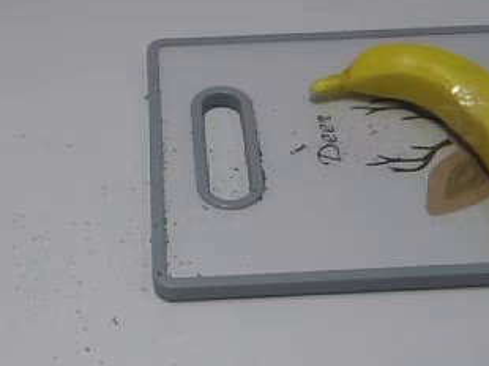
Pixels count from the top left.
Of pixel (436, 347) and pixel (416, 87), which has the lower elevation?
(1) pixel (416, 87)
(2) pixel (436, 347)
(2)
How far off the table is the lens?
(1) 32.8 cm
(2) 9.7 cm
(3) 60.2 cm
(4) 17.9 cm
(1)
